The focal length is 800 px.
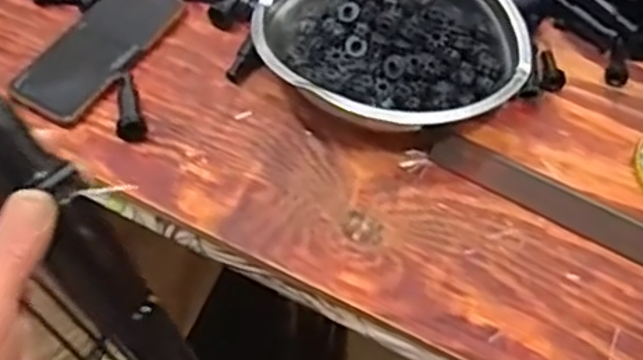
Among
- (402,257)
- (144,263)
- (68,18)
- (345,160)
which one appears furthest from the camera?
(144,263)

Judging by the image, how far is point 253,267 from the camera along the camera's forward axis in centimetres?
61.9

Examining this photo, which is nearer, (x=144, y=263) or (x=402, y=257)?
(x=402, y=257)

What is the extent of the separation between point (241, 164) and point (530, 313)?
0.245m

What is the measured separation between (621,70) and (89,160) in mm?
443

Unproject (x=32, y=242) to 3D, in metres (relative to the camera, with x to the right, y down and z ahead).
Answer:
(-0.129, 0.028, 0.360)

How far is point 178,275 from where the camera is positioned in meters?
1.404

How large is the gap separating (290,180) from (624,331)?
0.855 ft

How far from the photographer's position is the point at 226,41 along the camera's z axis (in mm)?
721

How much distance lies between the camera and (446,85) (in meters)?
0.648

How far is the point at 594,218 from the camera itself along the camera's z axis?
605mm

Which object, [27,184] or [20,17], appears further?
[20,17]

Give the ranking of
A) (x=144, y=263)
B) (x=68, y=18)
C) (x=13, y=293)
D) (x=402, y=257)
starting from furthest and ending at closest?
(x=144, y=263)
(x=68, y=18)
(x=402, y=257)
(x=13, y=293)

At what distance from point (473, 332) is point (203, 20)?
0.373m

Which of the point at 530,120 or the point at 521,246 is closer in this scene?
the point at 521,246

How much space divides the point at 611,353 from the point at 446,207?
0.492ft

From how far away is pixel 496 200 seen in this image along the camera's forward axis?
0.617 m

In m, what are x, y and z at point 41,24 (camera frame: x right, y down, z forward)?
(-0.266, -0.148, 0.745)

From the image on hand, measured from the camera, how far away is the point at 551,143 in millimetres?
644

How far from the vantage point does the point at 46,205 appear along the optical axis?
36.2cm

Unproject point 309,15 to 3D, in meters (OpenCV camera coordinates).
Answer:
(-0.011, -0.147, 0.710)

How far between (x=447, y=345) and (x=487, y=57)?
237mm

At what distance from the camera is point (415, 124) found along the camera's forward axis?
2.031 ft
